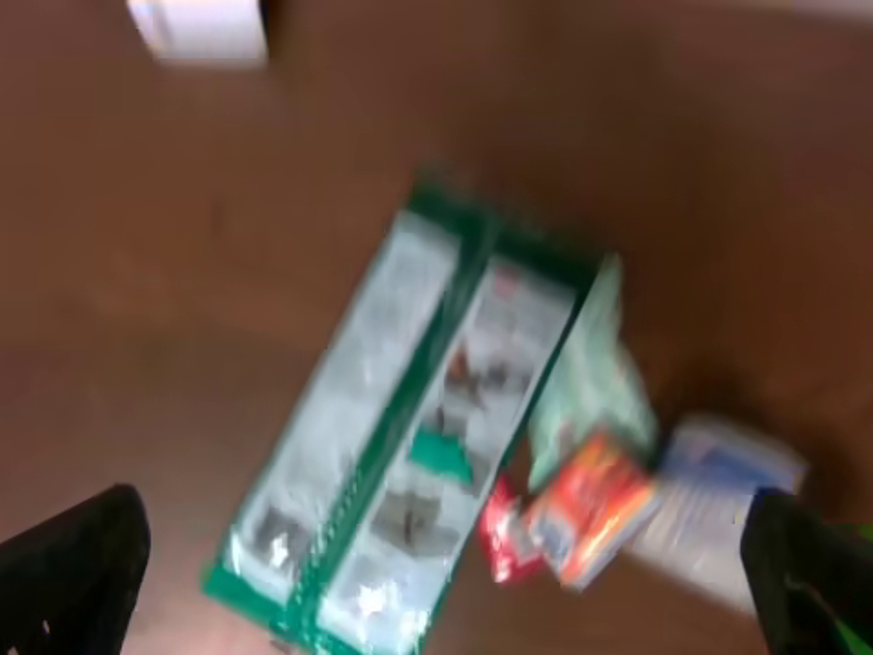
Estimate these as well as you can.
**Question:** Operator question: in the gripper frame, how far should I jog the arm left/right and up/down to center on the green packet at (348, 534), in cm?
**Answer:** Left by 5.6cm, down by 19.1cm

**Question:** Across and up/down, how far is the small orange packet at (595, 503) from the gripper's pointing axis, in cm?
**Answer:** Right by 8.9cm, down by 16.1cm

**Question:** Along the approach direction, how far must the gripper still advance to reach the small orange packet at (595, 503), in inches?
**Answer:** 7.6in

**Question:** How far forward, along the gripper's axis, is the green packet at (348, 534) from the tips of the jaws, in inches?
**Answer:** 7.8in

